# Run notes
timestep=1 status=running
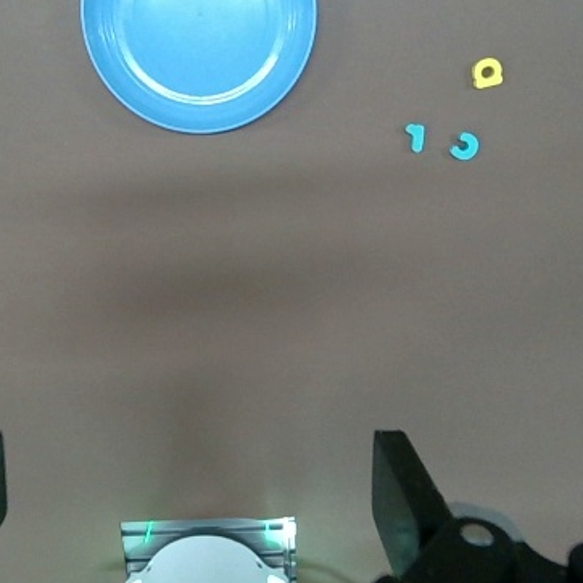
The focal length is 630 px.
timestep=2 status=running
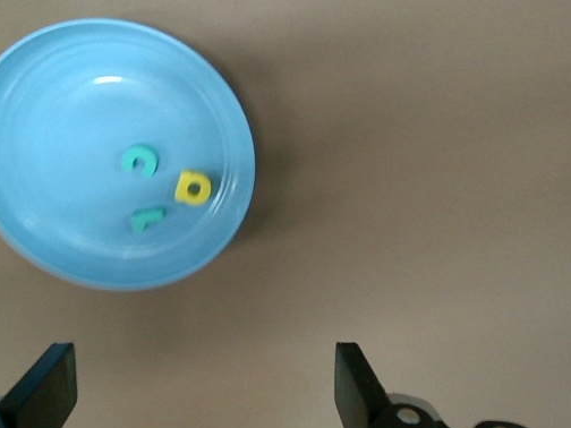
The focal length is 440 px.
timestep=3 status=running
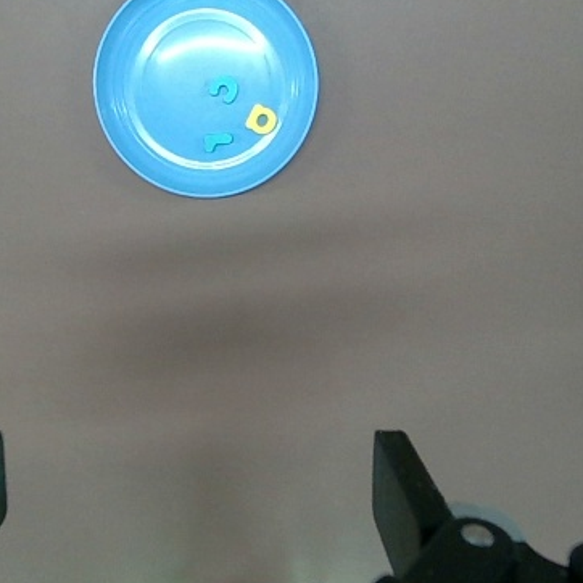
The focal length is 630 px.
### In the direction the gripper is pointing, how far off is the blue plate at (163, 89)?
Roughly 41.5 cm.

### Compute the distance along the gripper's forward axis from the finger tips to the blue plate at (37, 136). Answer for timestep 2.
15.5 cm along the approach axis.

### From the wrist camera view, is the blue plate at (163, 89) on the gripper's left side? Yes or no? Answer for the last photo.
yes

